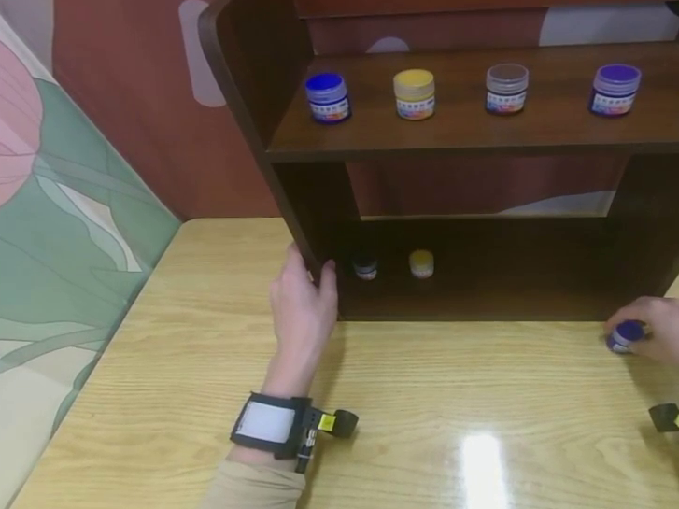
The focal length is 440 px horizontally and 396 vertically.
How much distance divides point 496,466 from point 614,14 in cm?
52.8

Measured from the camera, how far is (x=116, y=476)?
20.76 inches

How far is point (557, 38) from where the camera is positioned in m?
0.444

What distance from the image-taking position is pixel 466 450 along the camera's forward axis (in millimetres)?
439

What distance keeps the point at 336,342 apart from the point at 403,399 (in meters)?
0.126

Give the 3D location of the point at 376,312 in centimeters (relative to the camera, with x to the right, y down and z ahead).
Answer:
(5.0, 8.8, 59.4)

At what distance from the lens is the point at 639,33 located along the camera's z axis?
16.43 inches

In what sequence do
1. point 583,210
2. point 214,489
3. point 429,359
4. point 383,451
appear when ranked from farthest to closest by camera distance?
point 583,210, point 429,359, point 383,451, point 214,489

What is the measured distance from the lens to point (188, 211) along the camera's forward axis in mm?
804

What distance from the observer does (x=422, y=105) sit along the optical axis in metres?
0.364

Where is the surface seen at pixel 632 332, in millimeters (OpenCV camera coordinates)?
(331, 99, 445)

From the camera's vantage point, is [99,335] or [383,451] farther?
[99,335]

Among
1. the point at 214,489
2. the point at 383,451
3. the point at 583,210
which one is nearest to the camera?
the point at 214,489

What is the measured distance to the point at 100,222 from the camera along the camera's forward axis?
0.669 meters

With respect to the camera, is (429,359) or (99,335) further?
(99,335)

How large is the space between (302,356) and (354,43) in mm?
376

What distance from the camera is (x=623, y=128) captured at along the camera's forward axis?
324mm

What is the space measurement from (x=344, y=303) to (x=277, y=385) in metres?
0.193

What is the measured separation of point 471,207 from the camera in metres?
0.671

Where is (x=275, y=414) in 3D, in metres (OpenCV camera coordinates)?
(-0.056, 0.162, 0.416)

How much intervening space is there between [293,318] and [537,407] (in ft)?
0.937

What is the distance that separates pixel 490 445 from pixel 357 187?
1.367ft
